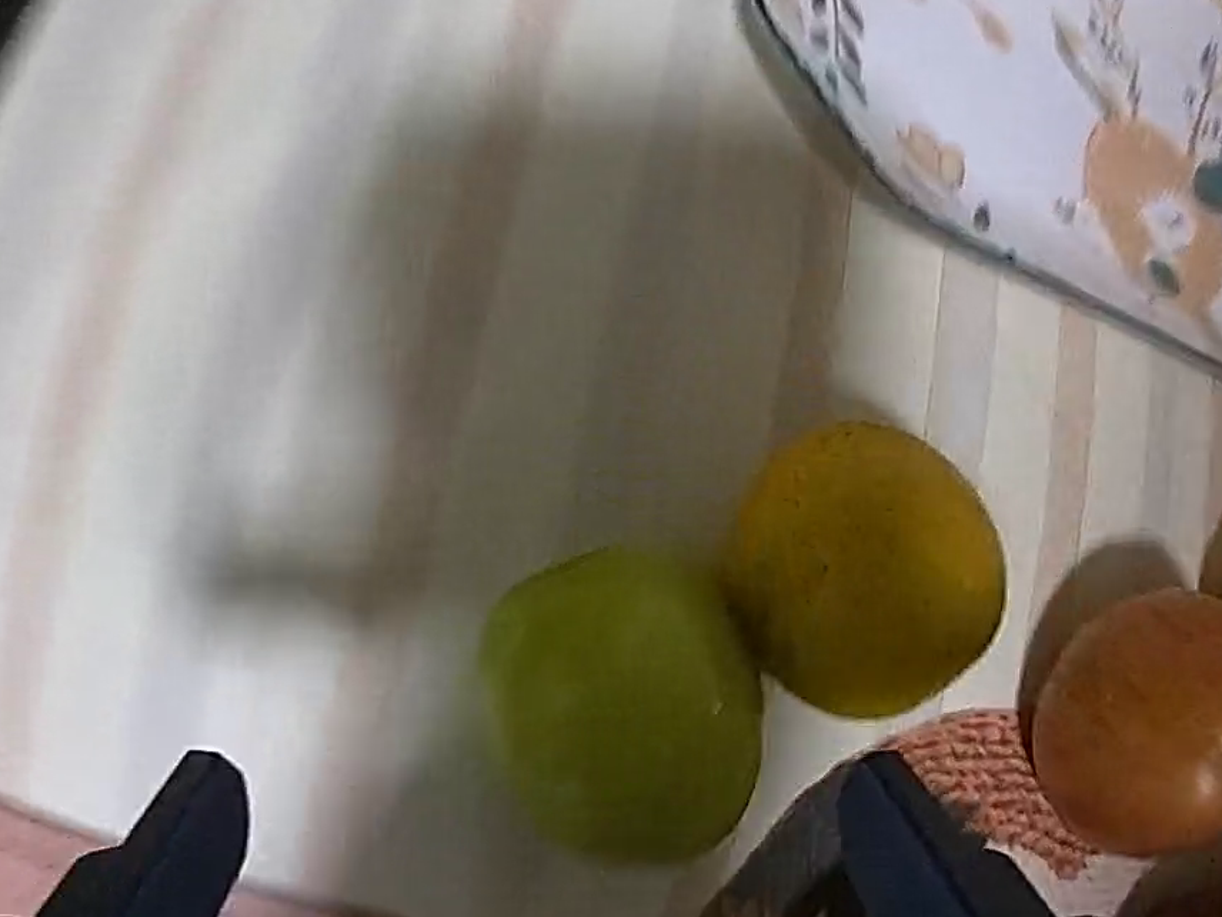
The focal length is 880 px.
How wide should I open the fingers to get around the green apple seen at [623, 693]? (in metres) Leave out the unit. 0.050
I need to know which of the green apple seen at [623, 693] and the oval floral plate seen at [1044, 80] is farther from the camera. oval floral plate
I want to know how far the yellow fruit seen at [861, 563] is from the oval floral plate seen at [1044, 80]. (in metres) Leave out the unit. 0.172
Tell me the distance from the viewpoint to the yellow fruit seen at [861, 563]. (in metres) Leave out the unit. 0.146
